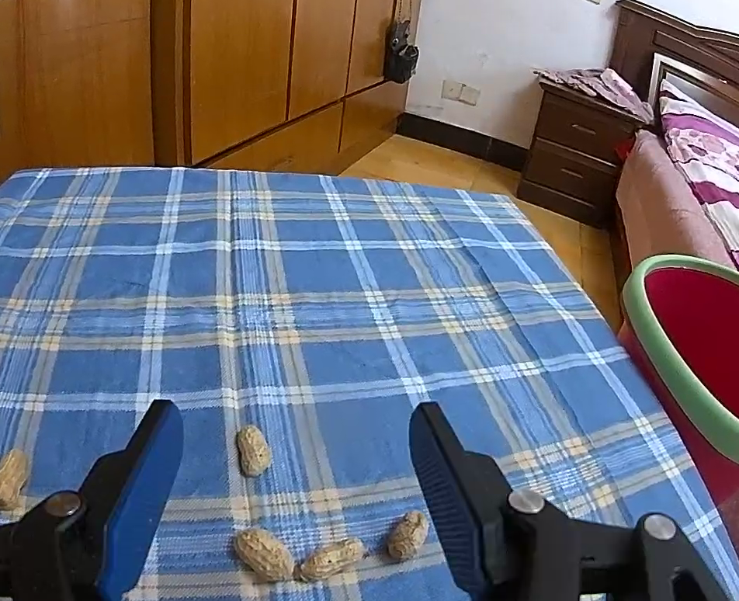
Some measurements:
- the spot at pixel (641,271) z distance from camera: 386 millimetres
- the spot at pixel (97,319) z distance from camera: 269 millimetres
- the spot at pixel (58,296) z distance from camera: 276 millimetres
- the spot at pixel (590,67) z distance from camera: 1822 millimetres
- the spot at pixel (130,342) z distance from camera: 262 millimetres
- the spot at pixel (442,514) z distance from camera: 91 millimetres
